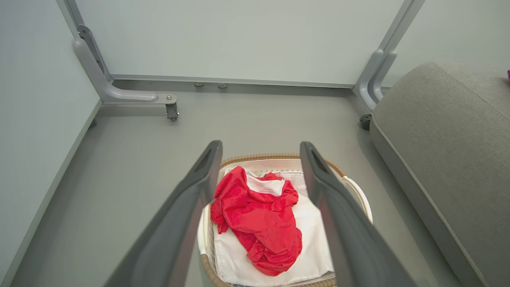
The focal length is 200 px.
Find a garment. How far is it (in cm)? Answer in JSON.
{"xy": [252, 211], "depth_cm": 36.8}
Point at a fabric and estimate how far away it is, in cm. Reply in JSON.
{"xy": [440, 124], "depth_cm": 42.5}
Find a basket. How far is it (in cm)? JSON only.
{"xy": [271, 162], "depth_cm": 43.3}
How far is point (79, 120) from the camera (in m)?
0.458
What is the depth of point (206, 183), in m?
0.082
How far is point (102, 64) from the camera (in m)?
0.597
